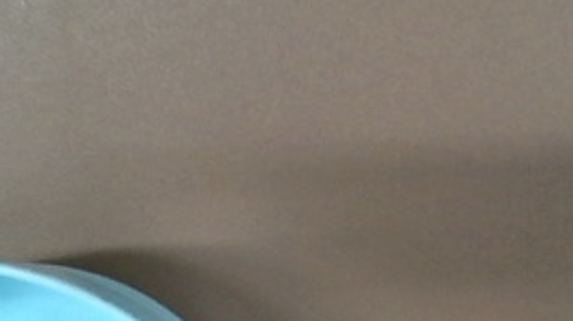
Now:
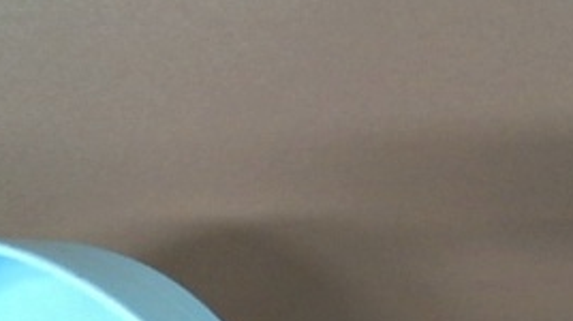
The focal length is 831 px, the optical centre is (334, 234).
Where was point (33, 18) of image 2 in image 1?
out of view
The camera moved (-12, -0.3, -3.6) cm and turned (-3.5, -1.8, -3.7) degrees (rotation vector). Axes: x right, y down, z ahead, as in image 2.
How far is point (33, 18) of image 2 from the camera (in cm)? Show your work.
In image 1: out of view, so can't triangulate
Depth ≈ 21.9 cm
